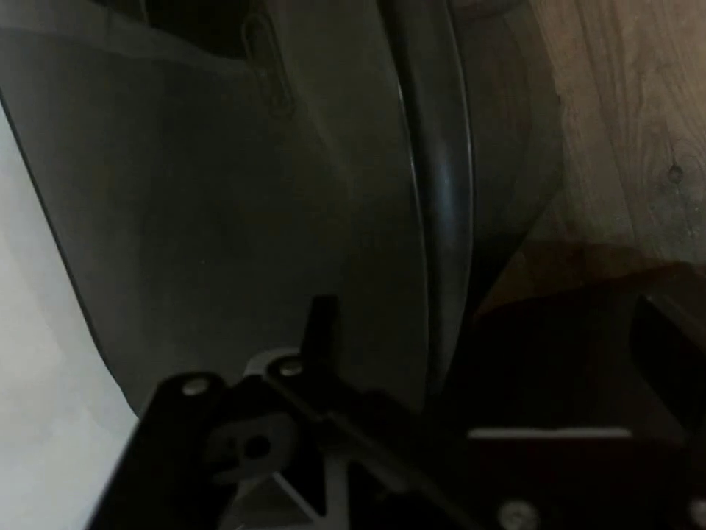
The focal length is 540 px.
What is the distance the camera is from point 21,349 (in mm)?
422

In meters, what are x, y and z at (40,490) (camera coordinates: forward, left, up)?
(0.409, 0.227, -0.164)

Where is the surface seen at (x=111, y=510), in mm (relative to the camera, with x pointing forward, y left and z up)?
(80, 35, -35)

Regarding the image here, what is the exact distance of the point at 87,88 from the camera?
0.299m

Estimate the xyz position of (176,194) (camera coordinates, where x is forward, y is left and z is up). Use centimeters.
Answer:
(28.3, 9.0, 3.6)

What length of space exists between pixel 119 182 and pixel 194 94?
82 millimetres

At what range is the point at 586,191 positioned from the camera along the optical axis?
0.739 m

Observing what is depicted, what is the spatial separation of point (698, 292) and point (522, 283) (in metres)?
0.341

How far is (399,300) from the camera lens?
24.8 centimetres

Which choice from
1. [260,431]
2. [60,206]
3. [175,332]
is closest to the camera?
[260,431]

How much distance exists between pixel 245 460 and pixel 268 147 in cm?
16.3

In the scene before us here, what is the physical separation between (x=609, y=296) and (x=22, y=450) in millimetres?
593

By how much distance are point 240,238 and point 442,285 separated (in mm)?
103

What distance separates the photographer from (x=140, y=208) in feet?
0.993

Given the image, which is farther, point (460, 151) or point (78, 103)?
point (78, 103)

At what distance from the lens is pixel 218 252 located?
11.10 inches

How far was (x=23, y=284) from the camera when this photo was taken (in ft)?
1.422

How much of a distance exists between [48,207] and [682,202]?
27.56 inches

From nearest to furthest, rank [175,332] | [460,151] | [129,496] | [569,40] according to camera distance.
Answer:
[129,496] → [460,151] → [175,332] → [569,40]

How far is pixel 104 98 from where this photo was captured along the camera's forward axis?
0.959 ft

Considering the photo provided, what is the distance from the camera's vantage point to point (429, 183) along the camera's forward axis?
0.224 meters

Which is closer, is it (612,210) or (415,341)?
(415,341)

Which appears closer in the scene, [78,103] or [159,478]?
[159,478]
